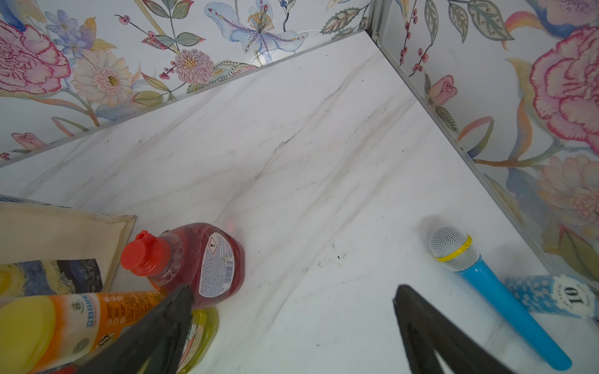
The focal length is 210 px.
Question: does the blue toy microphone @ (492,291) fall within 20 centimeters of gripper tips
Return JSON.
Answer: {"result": false}

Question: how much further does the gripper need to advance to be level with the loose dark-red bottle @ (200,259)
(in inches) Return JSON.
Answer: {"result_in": 3.9}

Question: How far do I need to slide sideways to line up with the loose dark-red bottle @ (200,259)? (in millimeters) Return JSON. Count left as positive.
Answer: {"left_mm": 98}

